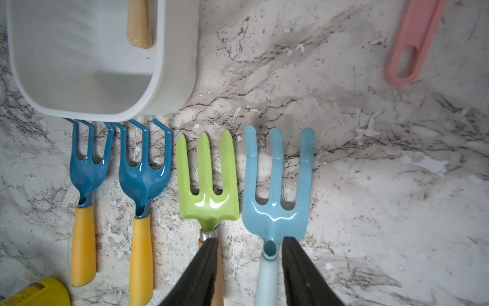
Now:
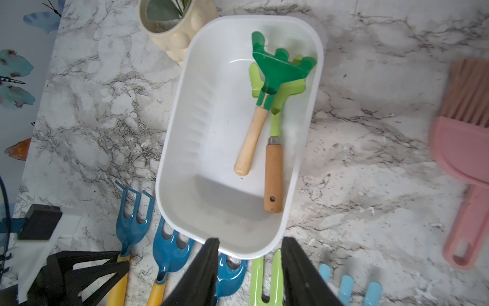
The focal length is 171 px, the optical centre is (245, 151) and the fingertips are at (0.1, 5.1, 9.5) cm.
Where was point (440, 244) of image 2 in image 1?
[382, 64]
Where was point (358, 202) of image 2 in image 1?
[284, 43]
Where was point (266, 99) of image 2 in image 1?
out of view
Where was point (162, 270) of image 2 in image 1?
[85, 194]
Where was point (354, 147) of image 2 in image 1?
out of view
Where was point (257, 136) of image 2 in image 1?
out of view
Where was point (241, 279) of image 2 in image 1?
[167, 178]
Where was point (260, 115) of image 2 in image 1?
out of view
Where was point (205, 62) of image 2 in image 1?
out of view
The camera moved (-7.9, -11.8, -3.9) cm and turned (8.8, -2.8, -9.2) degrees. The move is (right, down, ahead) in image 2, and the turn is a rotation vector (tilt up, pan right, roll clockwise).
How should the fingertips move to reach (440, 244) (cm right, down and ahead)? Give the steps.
In image 1: (382, 64)
Lens distortion: small, but non-square pixels can throw off triangulation
Depth ≈ 18.2 cm
Right of the camera ≈ 20.8 cm
Down from the camera ≈ 9.2 cm
Offset = (right, down, depth) - fingertips = (20.8, 9.2, 18.2) - (0.1, 5.1, 9.5) = (20.7, 4.1, 8.7) cm
Would the fingertips close on that exact spot? no
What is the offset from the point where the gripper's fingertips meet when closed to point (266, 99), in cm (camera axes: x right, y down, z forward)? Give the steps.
In image 1: out of view, so can't triangulate
Depth ≈ 20.9 cm
Right of the camera ≈ 2.5 cm
Down from the camera ≈ -6.0 cm
Offset = (right, down, depth) - fingertips = (2.5, -6.0, 20.9) - (0.1, 5.1, 9.5) = (2.4, -11.1, 11.4) cm
Would the fingertips close on that exact spot? no
